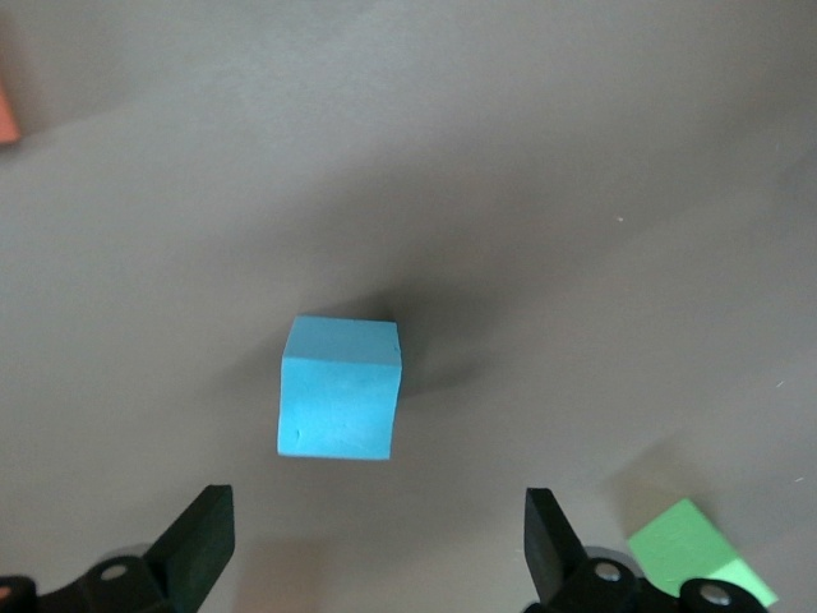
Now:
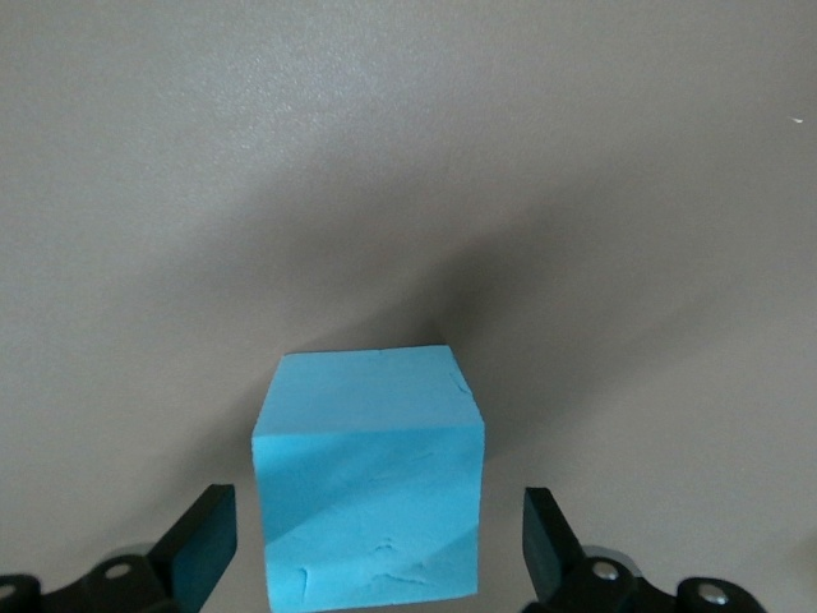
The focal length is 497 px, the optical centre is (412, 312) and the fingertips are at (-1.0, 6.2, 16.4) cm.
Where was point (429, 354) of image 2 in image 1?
[383, 326]
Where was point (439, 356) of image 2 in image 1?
[389, 328]
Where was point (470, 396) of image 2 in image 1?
[399, 352]
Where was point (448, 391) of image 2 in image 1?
[388, 348]
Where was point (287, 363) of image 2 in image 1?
[299, 320]
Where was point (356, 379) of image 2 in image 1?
[339, 335]
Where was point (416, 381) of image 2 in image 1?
[372, 340]
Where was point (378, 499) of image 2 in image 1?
[342, 399]
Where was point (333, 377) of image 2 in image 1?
[326, 331]
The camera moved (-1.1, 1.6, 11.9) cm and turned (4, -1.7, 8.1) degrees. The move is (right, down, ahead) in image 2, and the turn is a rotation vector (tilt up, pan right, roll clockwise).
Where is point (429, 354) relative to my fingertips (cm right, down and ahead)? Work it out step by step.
Same point in image 1: (383, 326)
Lens distortion: small, but the point shifts too little to triangulate reliably
Depth by eye ≈ 17.5 cm
Right of the camera = (x - centre x) * depth / focal length = (429 - 412) * 17.5 / 497 = 0.6 cm
Down from the camera = (y - centre y) * depth / focal length = (354 - 312) * 17.5 / 497 = 1.5 cm
Offset = (right, down, depth) - fingertips = (0.6, 1.5, 17.5) - (-1.0, 6.2, 16.4) = (1.6, -4.7, 1.1) cm
Between the fingers? no
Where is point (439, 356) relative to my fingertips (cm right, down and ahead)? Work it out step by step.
Same point in image 1: (389, 328)
Lens distortion: small
Corrected for the turn = (389, 328) rotated by (-4, 1.7, -8.1) degrees = (409, 365)
Disparity in x = 409 - 439 = -30 px
Pixels from centre = 409 - 412 = -3 px
Depth = (focal length * move right - pixels from centre * move ahead) / disparity = (497 * (-1.1) - (-3) * 11.9) / (-30) = (-546.7 - (-35.7)) / (-30) = -511 / (-30) = 17.0 cm
Right of the camera = (x - centre x) * depth / focal length = (439 - 412) * 17.0 / 497 = 0.9 cm
Down from the camera = (y - centre y) * depth / focal length = (356 - 312) * 17.0 / 497 = 1.5 cm
Offset = (right, down, depth) - fingertips = (0.9, 1.5, 17.0) - (-1.0, 6.2, 16.4) = (1.9, -4.7, 0.6) cm
Between the fingers? no
